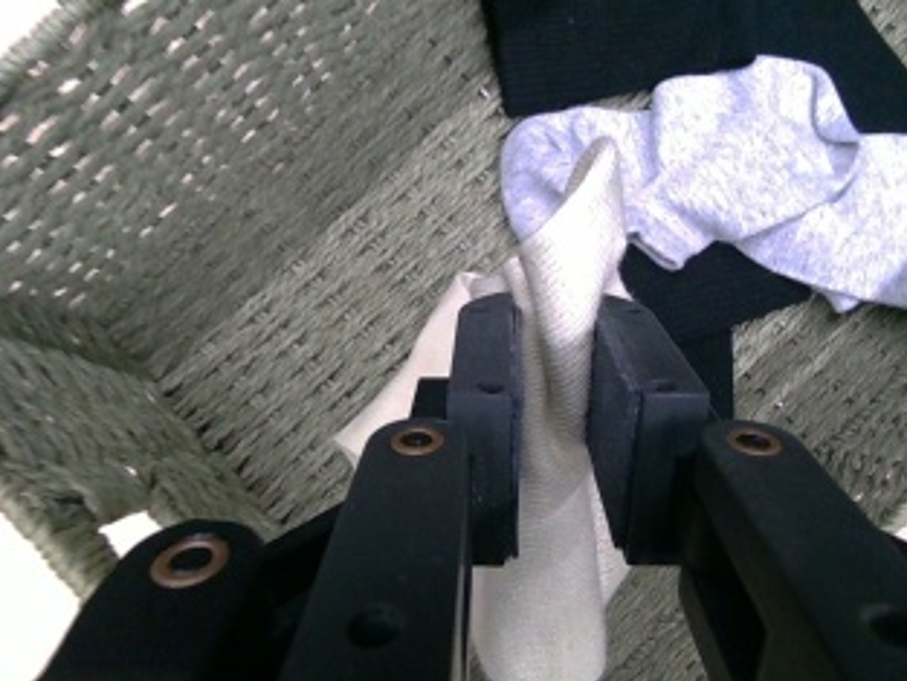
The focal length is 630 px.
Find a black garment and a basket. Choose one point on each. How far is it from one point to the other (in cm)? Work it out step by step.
Black garment: pixel (586, 50), depth ≈ 26.1 cm
Basket: pixel (198, 207), depth ≈ 25.2 cm
Difference in the image plane ≈ 17.1 cm
Depth difference = 26.1 - 25.2 = 0.9 cm
Total distance = √(difference in the image plane² + depth difference²) = √(17.1² + 0.9²) = 17.1 cm
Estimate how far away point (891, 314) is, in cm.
26.8
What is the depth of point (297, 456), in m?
0.258
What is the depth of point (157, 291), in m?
0.260
